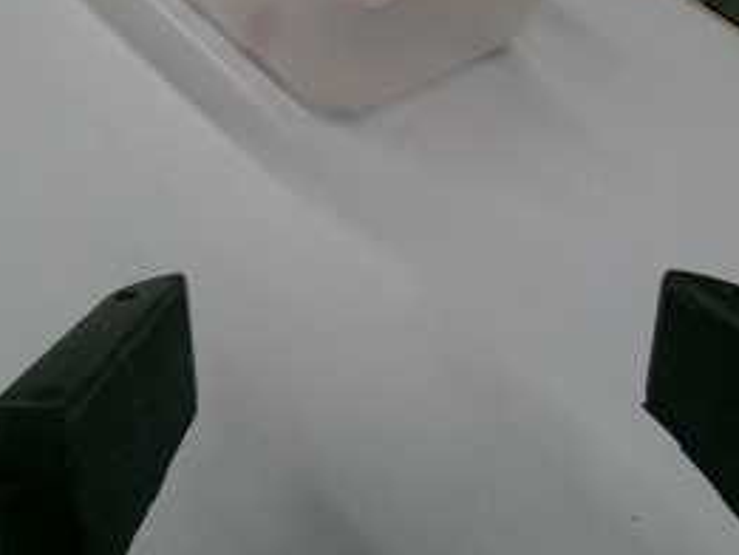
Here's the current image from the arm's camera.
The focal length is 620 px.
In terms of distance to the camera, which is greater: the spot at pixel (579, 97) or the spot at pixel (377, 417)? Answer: spot at pixel (579, 97)
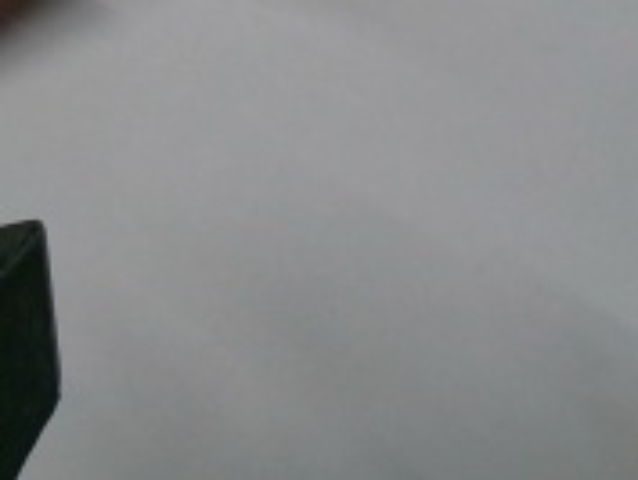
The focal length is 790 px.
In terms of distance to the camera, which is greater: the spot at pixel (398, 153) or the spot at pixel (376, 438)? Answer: spot at pixel (398, 153)
